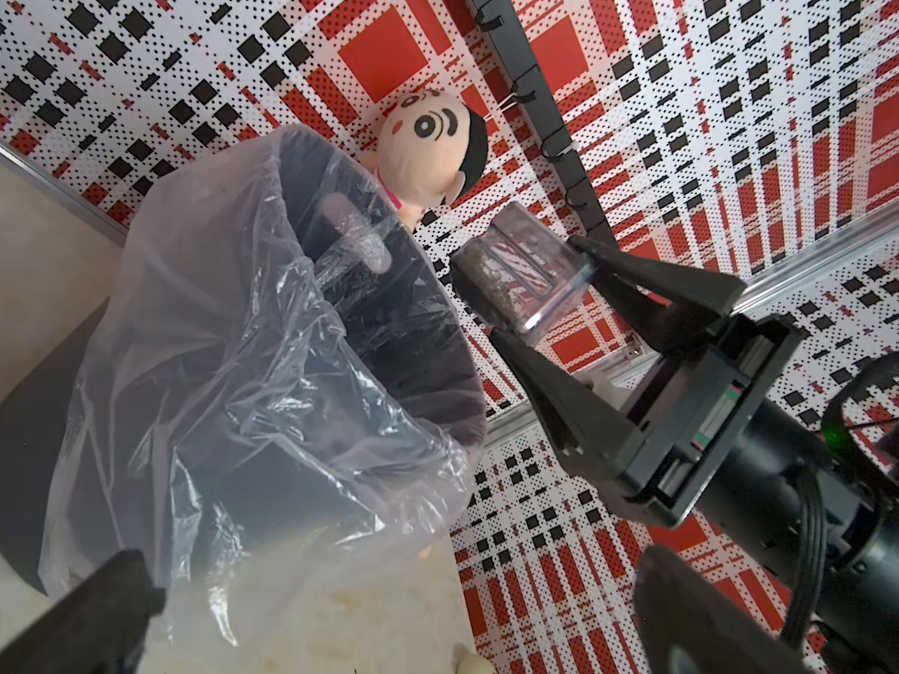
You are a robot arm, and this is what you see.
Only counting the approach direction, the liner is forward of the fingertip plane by 10 centimetres.
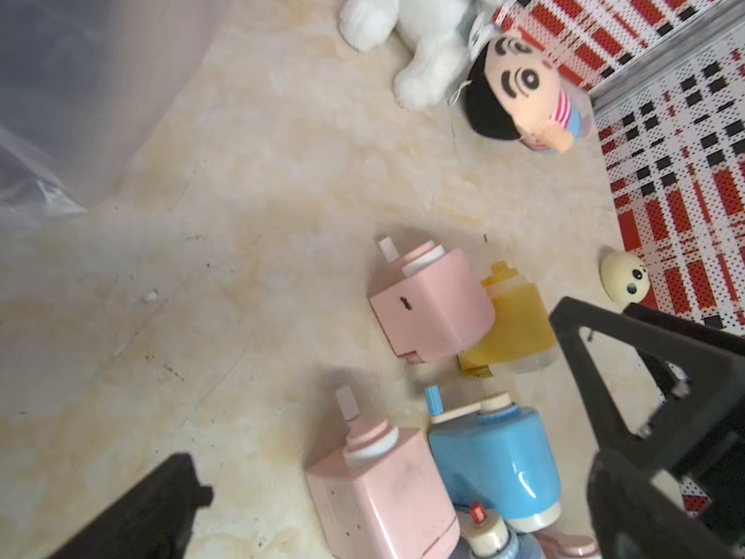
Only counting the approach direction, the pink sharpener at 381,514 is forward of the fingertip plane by 7 centimetres.
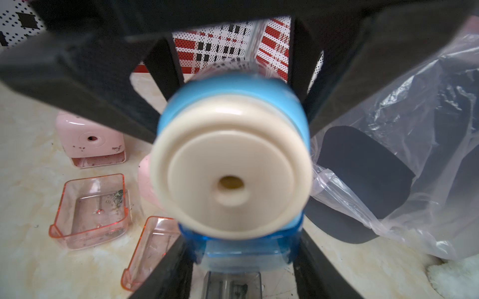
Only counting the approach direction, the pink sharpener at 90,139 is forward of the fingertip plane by 11 centimetres.
